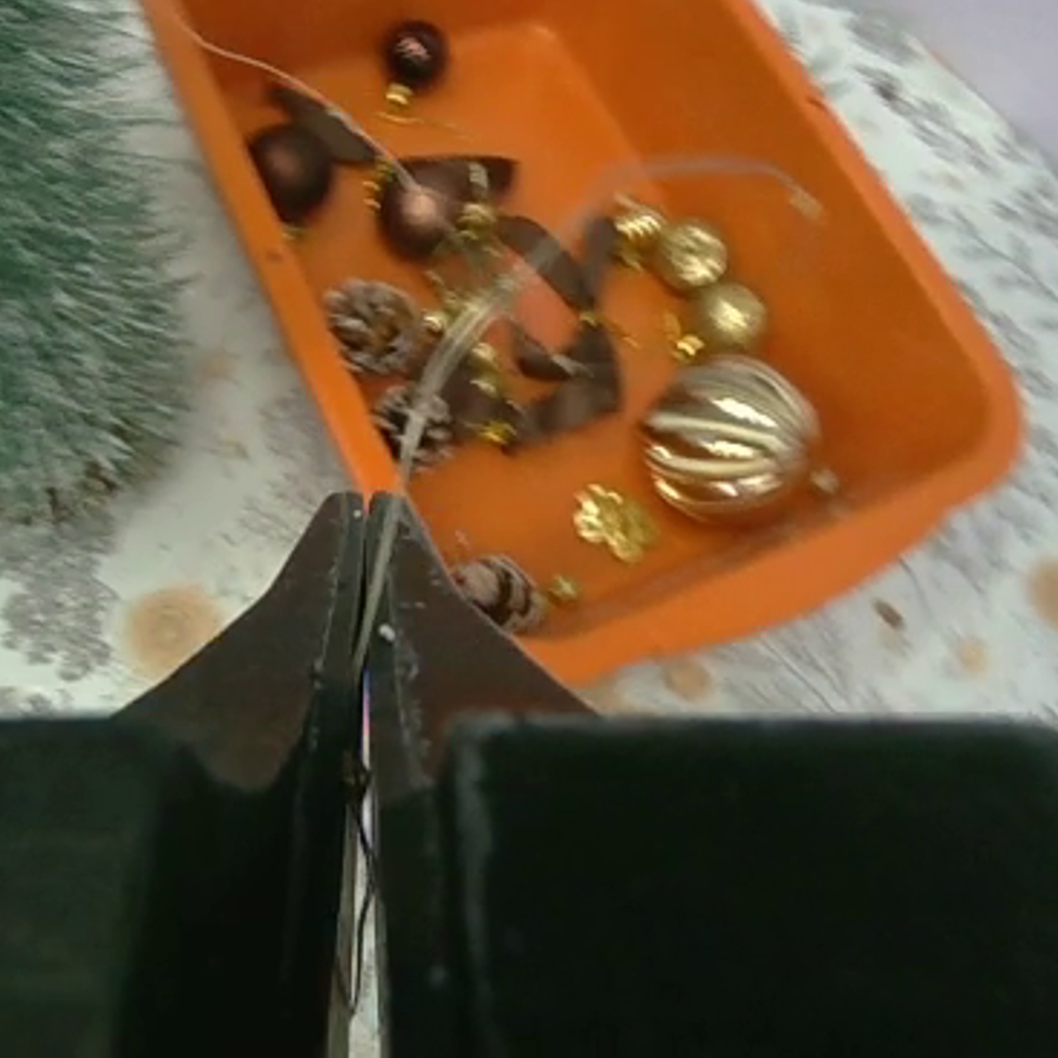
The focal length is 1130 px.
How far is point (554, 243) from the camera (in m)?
0.570
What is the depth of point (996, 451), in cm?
45.6
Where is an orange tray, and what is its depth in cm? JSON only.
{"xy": [609, 41], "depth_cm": 61.6}
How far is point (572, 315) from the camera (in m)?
0.565
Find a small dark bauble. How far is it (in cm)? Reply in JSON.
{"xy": [289, 157], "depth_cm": 53.1}
